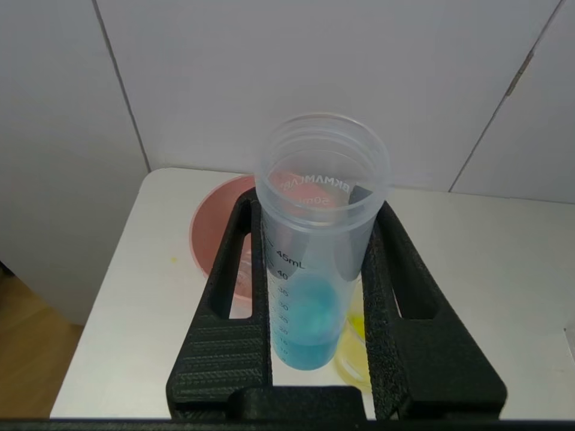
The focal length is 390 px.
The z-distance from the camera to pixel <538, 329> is 41.0 cm.
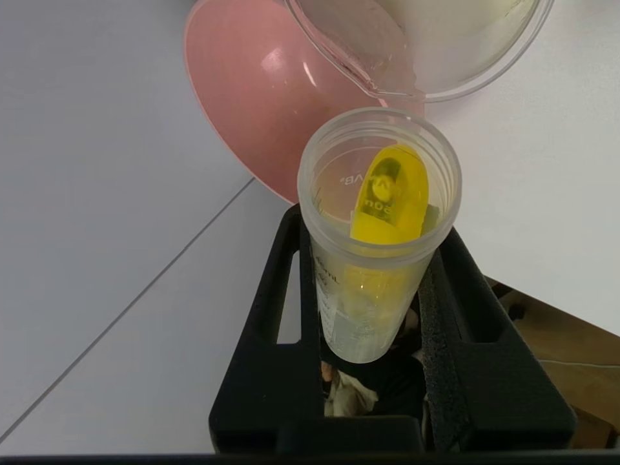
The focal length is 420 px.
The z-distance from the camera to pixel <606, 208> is 23.7 cm.
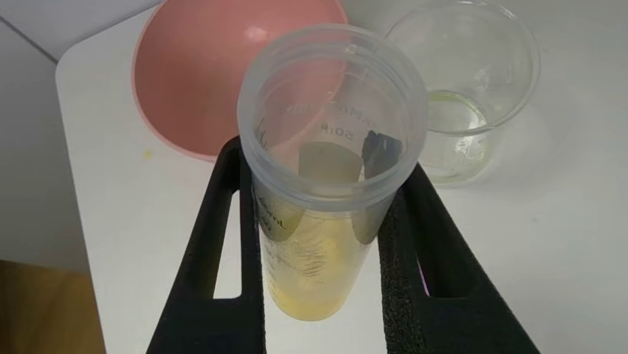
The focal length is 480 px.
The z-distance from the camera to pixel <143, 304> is 35.6 cm.
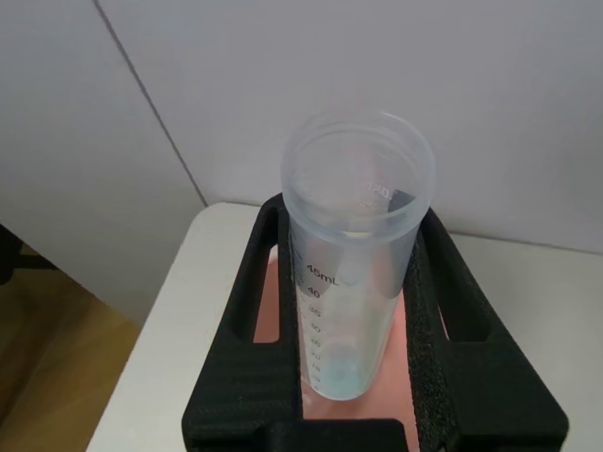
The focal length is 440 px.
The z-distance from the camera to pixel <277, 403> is 6.9 cm.
